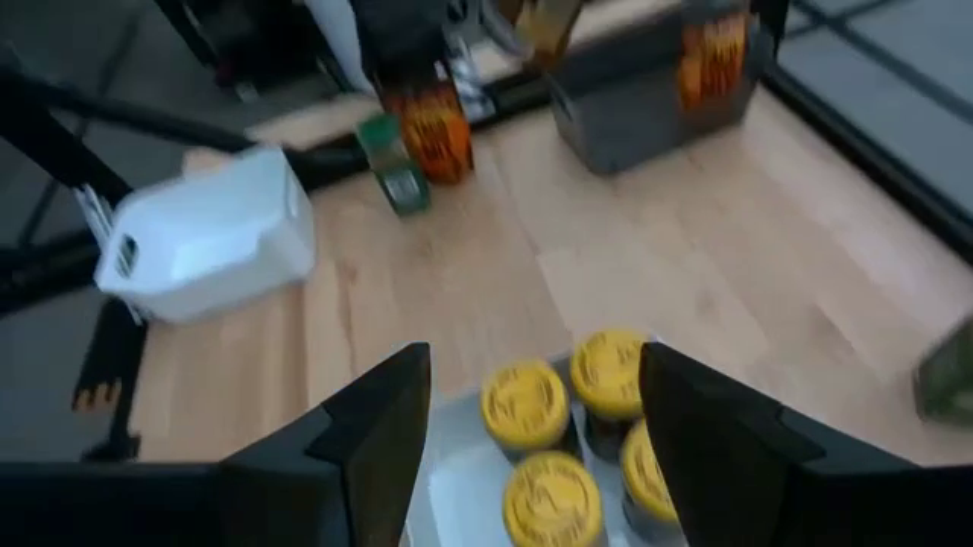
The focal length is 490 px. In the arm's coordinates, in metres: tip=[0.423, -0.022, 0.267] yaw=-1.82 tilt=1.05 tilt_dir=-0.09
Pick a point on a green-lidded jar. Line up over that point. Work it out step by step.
Green-lidded jar: at (397, 172)
Where the gripper would land: (605, 520)
Gap right in the picture ≈ -0.160 m
Gap up in the picture ≈ 0.334 m
Picture right, in the arm's axes = (cos(yaw), sin(yaw)) = (cos(-1.82), sin(-1.82)) = (-0.247, -0.969)
Picture up, in the arm's axes = (-sin(yaw), cos(yaw)) = (0.969, -0.247)
Move = gap right * picture right + gap up * picture up = -0.160 * (-0.247, -0.969) + 0.334 * (0.969, -0.247) = (0.363, 0.073) m
Goal = tip + move = (0.423, -0.022) + (0.363, 0.073) = (0.786, 0.051) m
Distance to move = sqrt(0.363^2 + 0.073^2) = 0.370 m
Lined up before moving (within 0.02 m)? 0.370 >= 0.02, so no
